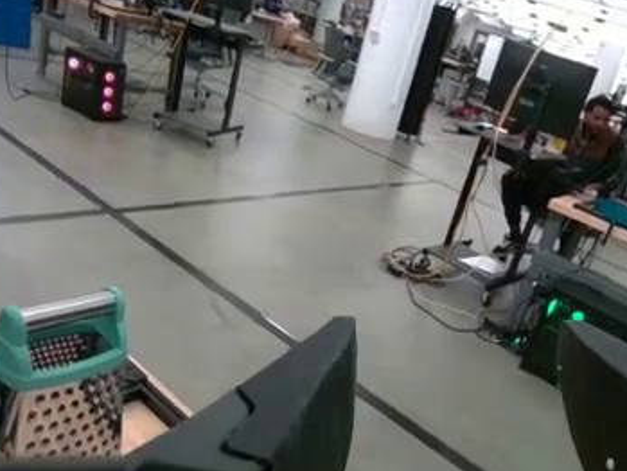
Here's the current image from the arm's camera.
From where the picture was taken, the spot at pixel <622, 69> is about 17 feet away.
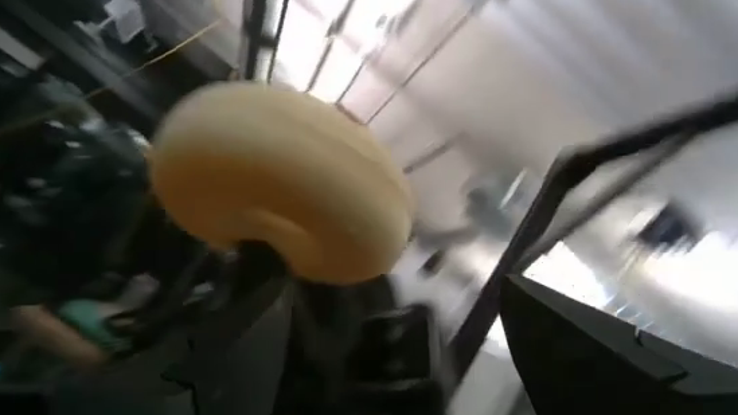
From where the picture was taken, the spot at pixel <84, 102> is about 15 feet away.
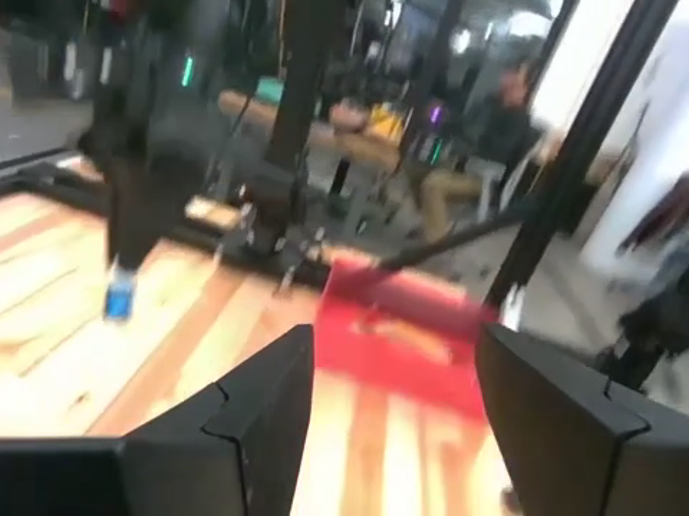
From where the picture was taken, the spot at pixel <111, 209> is about 1 foot away.
